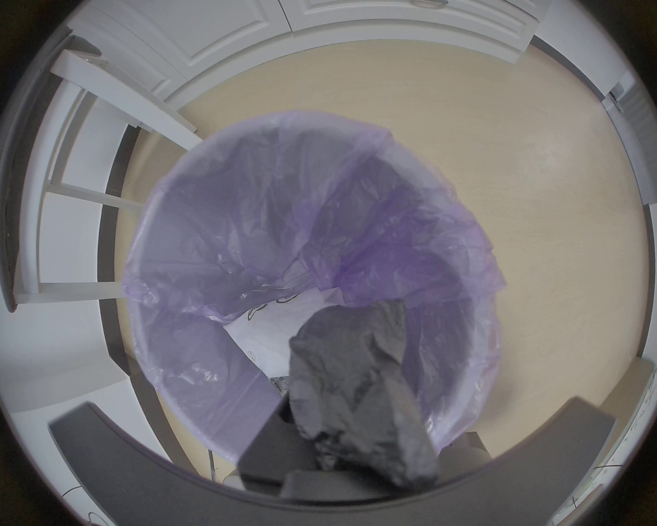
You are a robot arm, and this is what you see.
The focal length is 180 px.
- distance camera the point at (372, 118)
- Roughly 302 mm
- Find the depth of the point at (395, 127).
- Roughly 292 mm
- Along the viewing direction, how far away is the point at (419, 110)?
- Roughly 282 mm
